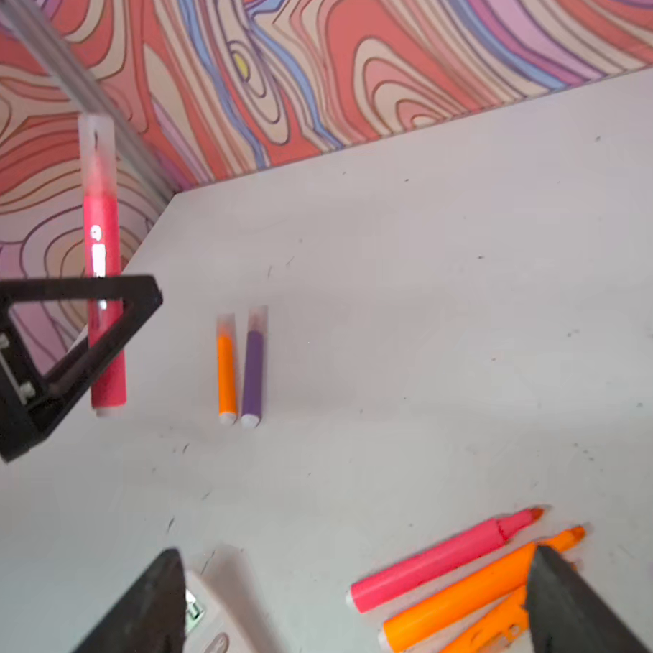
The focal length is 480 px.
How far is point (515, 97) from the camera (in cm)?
57.4
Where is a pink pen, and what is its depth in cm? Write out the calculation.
Pixel: (473, 543)
Opposite edges: (348, 603), (543, 510)
Span in pixels = sqrt((543 - 348)**2 + (603 - 510)**2) = 216 px
Real span ~ 12.2 cm
Depth = focal length * real span / span in pixels = 480 * 12.2 / 216 = 27.1 cm
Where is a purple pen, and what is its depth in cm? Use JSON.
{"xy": [253, 373], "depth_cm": 44.5}
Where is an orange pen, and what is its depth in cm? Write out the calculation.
Pixel: (502, 576)
Opposite edges: (381, 643), (585, 531)
Span in pixels = sqrt((585 - 381)**2 + (643 - 531)**2) = 233 px
Real span ~ 12.2 cm
Depth = focal length * real span / span in pixels = 480 * 12.2 / 233 = 25.1 cm
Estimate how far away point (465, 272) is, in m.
0.417
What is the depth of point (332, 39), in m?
0.597
